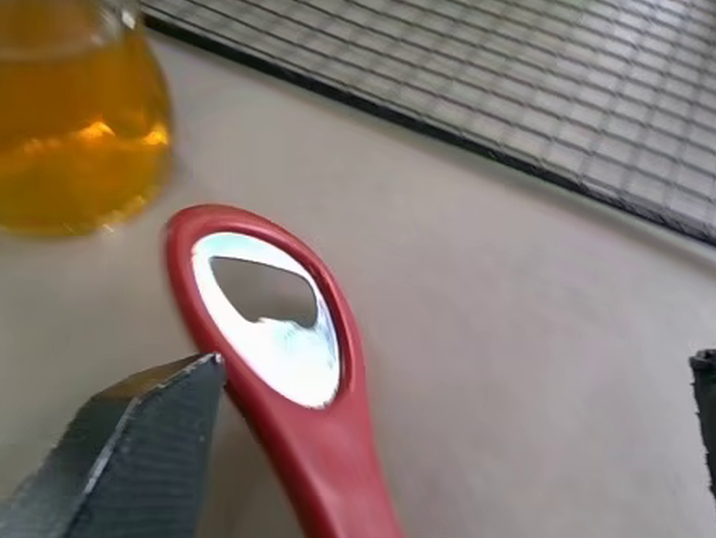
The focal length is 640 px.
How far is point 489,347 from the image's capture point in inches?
5.62

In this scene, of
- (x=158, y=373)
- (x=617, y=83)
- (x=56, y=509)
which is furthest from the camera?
(x=617, y=83)

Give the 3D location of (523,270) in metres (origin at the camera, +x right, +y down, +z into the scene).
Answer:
(0.042, 0.000, 0.160)

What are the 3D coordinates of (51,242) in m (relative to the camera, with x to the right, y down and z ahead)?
(-0.070, -0.006, 0.152)

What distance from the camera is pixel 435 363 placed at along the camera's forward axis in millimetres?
137

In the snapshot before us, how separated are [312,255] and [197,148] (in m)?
0.053

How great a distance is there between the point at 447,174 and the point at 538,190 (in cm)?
2.6

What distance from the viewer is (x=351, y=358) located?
132mm

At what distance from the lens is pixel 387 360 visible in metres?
0.136

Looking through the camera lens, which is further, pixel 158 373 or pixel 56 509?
pixel 158 373

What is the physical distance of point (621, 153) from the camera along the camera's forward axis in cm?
19.3

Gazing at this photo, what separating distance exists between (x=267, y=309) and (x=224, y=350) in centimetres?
2.2

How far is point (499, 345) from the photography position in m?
0.144

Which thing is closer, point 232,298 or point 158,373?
point 158,373

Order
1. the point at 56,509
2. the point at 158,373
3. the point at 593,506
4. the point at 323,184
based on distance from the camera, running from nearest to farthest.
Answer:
the point at 56,509 → the point at 158,373 → the point at 593,506 → the point at 323,184

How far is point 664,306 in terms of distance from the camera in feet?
0.513

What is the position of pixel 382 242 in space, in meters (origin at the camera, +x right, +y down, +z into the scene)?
(0.007, -0.006, 0.159)

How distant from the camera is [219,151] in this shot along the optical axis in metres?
0.177

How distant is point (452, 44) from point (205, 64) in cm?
8.3

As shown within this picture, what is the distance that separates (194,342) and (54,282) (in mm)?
44

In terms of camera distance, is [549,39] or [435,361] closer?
[435,361]

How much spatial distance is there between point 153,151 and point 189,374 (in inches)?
3.24

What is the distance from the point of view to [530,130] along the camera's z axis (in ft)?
0.643
